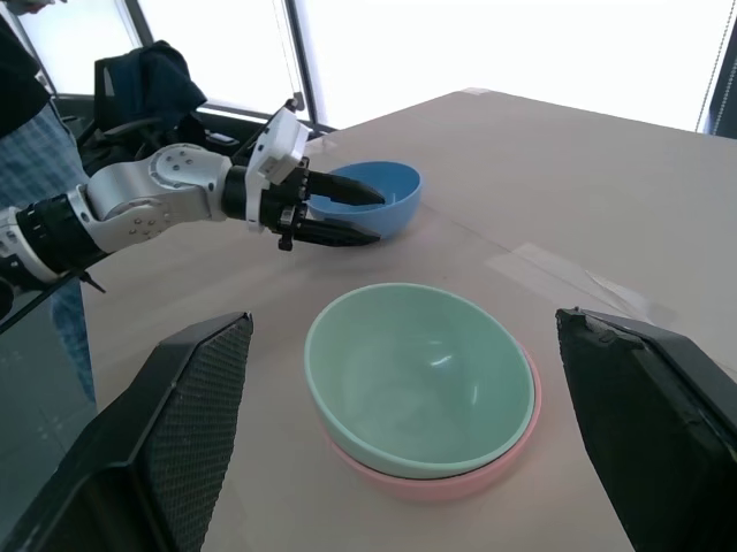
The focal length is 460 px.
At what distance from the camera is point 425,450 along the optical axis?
0.268m

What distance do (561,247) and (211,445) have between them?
43.3 cm

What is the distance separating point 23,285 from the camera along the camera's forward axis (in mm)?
364

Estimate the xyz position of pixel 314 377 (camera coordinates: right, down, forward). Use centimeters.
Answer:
(-2.8, 6.1, 27.0)

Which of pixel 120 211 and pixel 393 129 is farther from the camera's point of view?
pixel 393 129

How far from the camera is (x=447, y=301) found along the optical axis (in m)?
0.309

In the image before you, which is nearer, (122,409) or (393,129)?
(122,409)

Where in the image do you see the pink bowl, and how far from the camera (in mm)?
(507, 460), 235 mm

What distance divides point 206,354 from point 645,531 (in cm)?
7.5

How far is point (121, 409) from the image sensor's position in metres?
0.063

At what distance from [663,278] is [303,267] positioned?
332 millimetres

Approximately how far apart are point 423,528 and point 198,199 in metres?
0.299

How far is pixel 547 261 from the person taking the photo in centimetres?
43.0

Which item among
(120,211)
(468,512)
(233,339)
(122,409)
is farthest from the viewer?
(120,211)

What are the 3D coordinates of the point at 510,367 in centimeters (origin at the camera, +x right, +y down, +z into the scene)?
(9.0, 5.6, 27.6)

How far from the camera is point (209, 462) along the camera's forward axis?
0.074m

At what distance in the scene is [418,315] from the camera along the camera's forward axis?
31.5 centimetres

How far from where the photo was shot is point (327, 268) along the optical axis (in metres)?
0.466
